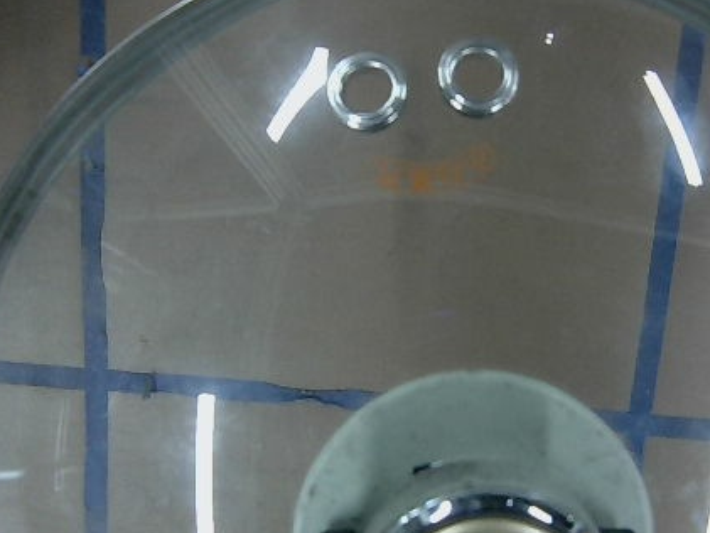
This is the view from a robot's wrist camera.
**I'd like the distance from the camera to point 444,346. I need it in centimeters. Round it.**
34 cm

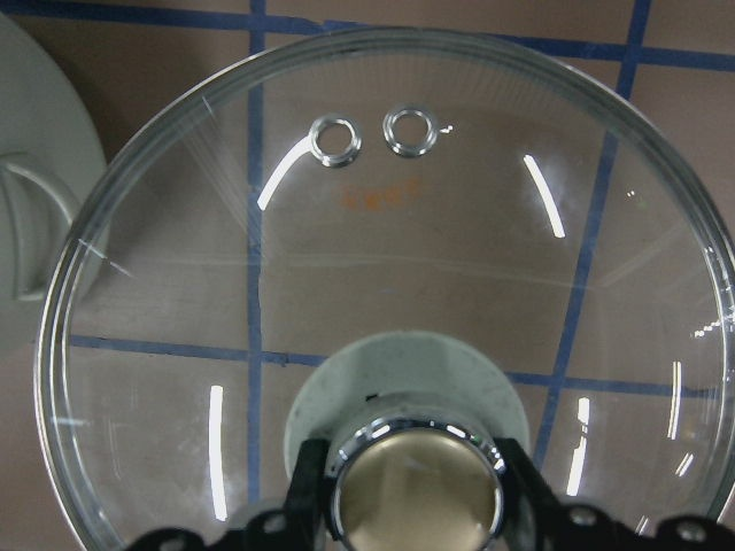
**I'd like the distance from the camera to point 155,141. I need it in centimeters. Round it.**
19 cm

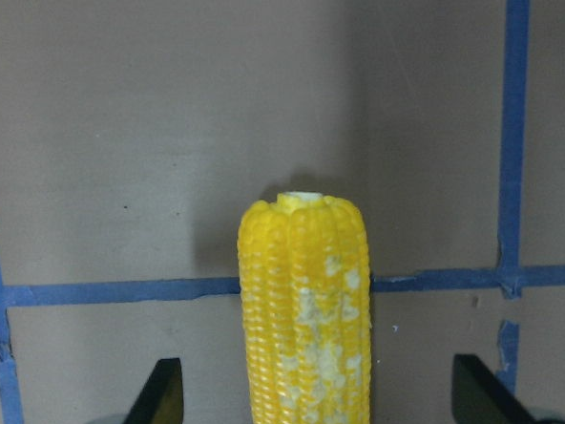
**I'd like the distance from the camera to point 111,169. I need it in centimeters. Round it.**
20 cm

